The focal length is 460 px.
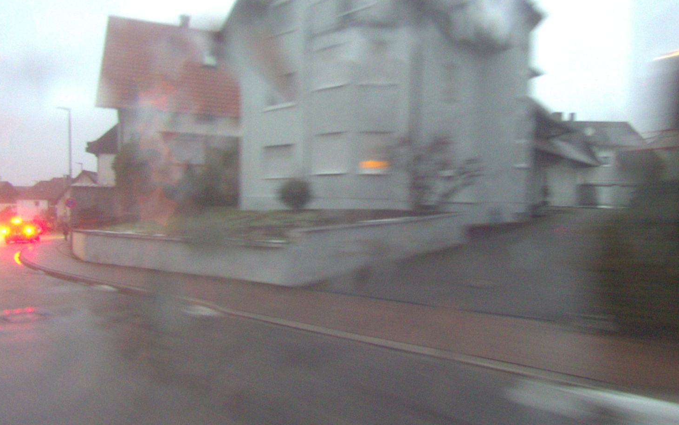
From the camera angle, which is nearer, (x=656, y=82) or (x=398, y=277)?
(x=656, y=82)

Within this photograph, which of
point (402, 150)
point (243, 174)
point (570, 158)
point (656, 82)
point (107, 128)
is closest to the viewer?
point (656, 82)

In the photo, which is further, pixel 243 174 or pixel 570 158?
pixel 570 158

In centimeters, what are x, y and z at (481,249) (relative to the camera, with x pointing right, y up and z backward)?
(368, -93, -1176)

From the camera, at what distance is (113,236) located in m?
15.6

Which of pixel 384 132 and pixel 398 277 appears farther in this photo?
pixel 384 132

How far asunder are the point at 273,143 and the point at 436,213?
8240 mm

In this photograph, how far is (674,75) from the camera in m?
4.82

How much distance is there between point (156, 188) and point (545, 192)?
1776 centimetres

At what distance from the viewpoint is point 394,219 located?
11.3m

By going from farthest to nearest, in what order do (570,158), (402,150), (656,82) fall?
(570,158) → (402,150) → (656,82)

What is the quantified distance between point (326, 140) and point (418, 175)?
3.08m

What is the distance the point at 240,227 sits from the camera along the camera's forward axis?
38.4 feet

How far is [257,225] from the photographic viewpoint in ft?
37.1

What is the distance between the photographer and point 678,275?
15.1 ft

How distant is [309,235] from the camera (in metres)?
9.81

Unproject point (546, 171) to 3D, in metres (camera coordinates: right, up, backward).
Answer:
(10.48, 2.02, -22.85)

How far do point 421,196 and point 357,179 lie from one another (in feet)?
7.10

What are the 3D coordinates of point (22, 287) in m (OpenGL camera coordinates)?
(-7.12, -1.65, -10.88)

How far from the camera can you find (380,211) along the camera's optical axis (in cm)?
1189

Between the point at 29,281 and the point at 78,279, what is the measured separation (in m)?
1.04

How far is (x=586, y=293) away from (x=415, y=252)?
16.7ft

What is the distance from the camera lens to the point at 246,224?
11.7 metres
